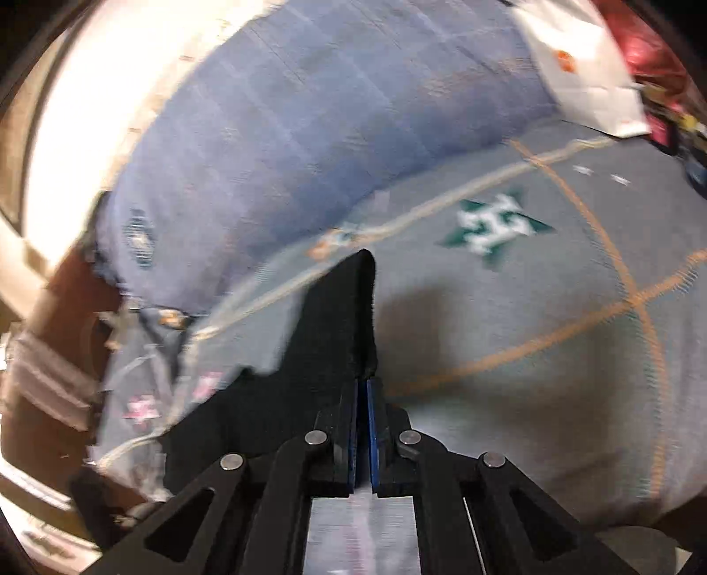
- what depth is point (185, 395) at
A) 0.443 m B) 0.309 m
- A)
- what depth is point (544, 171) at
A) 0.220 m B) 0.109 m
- A)
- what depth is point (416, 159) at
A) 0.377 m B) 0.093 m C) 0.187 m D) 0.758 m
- A)
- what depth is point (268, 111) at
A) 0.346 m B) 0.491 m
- A)
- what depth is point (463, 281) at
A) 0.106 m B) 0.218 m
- B)
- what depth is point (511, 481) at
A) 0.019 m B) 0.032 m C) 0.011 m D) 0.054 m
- D)
